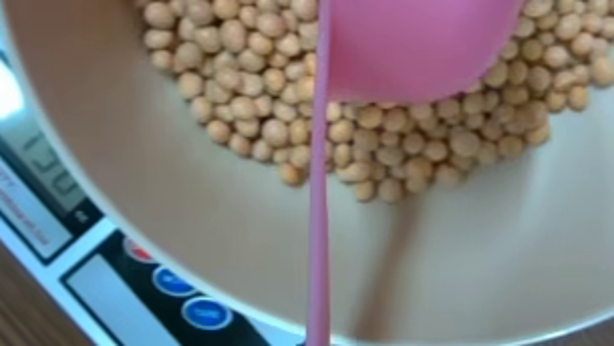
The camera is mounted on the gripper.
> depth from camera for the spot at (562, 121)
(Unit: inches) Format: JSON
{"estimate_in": 7.0}
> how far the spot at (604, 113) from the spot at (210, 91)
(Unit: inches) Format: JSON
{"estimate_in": 4.1}
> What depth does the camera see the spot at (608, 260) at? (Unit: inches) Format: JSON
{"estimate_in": 5.4}
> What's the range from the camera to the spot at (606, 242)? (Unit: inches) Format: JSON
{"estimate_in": 5.6}
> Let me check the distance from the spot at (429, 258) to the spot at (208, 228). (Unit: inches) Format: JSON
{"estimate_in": 2.1}
